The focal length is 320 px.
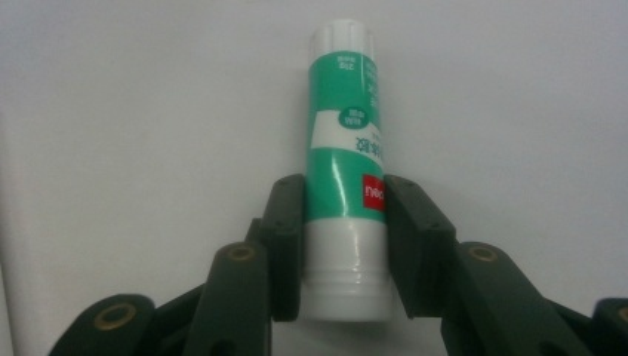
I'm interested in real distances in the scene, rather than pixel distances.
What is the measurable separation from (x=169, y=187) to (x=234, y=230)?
0.030 m

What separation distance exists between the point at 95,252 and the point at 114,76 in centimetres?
7.3

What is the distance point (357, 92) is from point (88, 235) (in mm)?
104

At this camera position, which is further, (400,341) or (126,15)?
(126,15)

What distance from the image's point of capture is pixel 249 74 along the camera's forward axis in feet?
0.439

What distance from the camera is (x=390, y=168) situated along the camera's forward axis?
0.391 feet

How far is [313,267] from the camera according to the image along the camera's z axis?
7.6 centimetres

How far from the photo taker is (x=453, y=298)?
0.067 m

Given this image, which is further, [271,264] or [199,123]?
[199,123]

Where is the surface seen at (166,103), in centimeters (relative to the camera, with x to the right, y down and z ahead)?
(-5.9, -3.1, 13.0)

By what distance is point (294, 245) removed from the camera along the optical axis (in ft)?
0.221

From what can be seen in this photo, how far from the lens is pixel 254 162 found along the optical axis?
4.74 inches

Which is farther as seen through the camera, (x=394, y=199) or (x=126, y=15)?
(x=126, y=15)

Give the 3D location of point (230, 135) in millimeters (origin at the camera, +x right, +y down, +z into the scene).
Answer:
(-32, -17, 124)

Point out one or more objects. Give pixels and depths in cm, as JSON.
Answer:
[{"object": "green glue stick", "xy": [345, 163], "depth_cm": 8.0}]

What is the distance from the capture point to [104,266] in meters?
0.108

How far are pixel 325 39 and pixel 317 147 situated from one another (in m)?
0.035

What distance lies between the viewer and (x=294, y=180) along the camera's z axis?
9.2 centimetres
